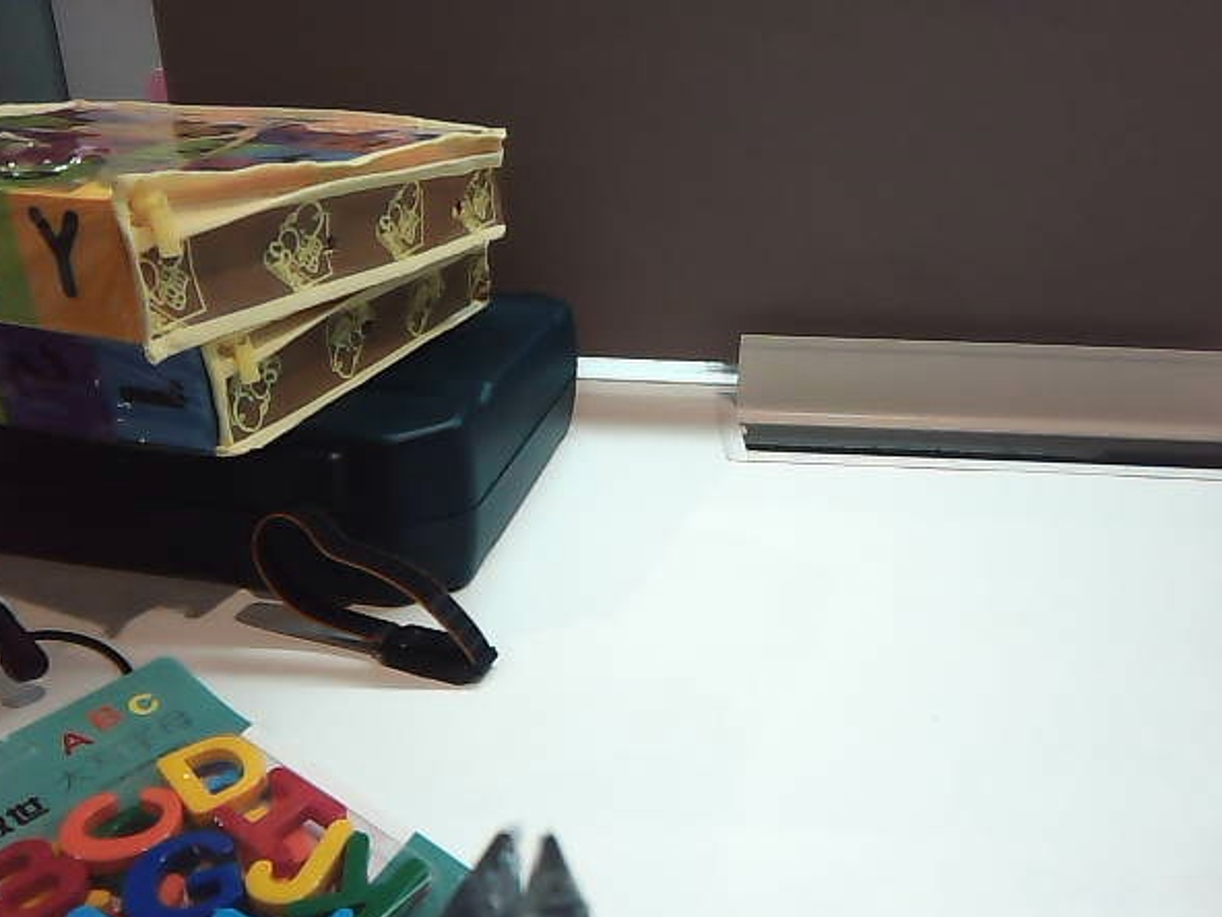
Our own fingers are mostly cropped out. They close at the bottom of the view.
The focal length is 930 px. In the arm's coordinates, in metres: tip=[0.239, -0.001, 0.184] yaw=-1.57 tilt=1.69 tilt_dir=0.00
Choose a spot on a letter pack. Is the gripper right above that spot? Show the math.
Letter pack: pixel (143, 847)
Going straight down, the gripper lands: below the image
Offset right in the image ≈ -0.122 m
Offset up in the image ≈ 0.129 m
Image right, in the arm's axes = (cos(yaw), sin(yaw)) = (cos(-1.57), sin(-1.57)) = (0.001, -1.000)
Image up, in the arm's axes = (-sin(yaw), cos(yaw)) = (1.000, 0.001)
Move = offset right * image right + offset up * image up = -0.122 * (0.001, -1.000) + 0.129 * (1.000, 0.001) = (0.129, 0.122) m
New position = tip + move = (0.239, -0.001) + (0.129, 0.122) = (0.368, 0.121) m
Distance to move = sqrt(0.129^2 + 0.122^2) = 0.178 m
Lined up (within 0.02 m)? 0.178 >= 0.02, so no
